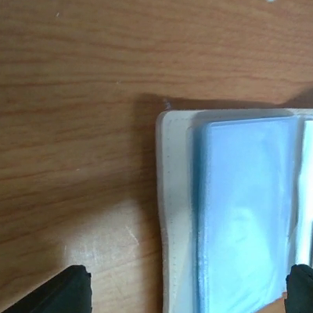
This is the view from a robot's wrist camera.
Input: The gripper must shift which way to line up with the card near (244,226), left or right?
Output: Right
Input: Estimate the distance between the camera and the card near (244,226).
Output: Approx. 0.131 meters
